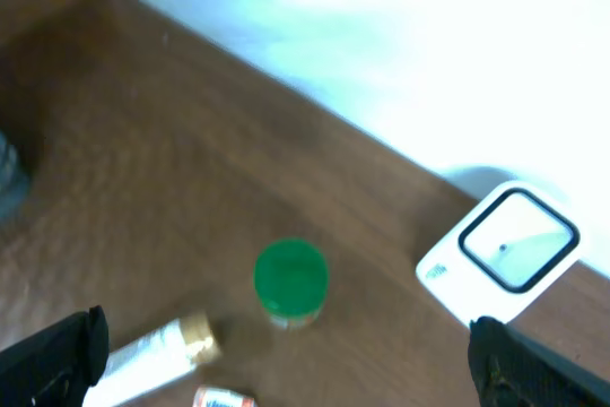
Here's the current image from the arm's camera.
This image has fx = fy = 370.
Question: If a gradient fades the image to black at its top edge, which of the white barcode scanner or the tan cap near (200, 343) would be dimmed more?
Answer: the white barcode scanner

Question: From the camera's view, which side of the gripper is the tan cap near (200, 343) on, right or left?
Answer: left

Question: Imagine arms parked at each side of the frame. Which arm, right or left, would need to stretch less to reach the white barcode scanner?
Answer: right

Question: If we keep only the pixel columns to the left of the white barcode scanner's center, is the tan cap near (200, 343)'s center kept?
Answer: yes

